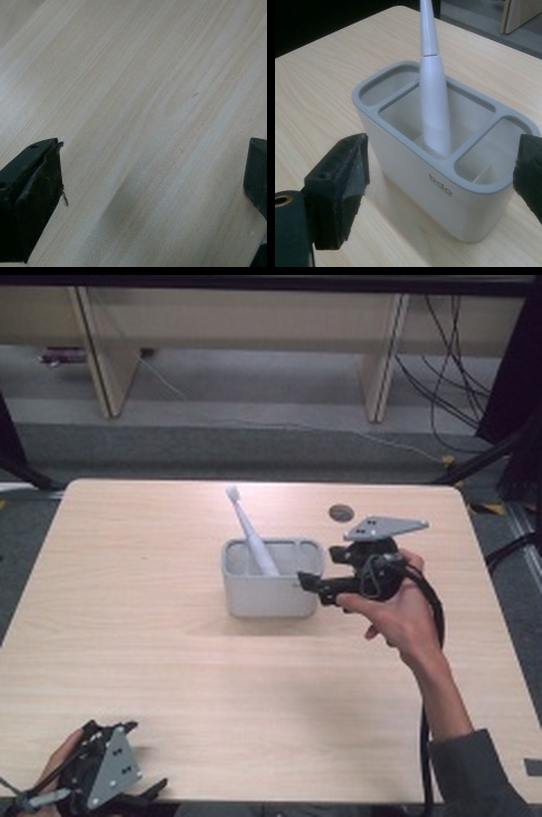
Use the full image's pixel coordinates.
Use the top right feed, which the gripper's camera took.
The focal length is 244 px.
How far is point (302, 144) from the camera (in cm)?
32.3
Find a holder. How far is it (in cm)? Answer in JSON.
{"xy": [429, 188], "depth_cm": 18.8}
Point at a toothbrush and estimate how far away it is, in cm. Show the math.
Location: (432, 104)
Edge pixels: (420, 79), (445, 77)
Size in the image = sqrt((445 - 420)^2 + (79 - 77)^2) = 25 px
Physical size ≈ 2.1 cm
Depth = focal length * physical size / size in the image = 244 * 2.1 / 25 = 20.5 cm
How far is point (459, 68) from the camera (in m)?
0.409
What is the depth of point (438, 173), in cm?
15.5
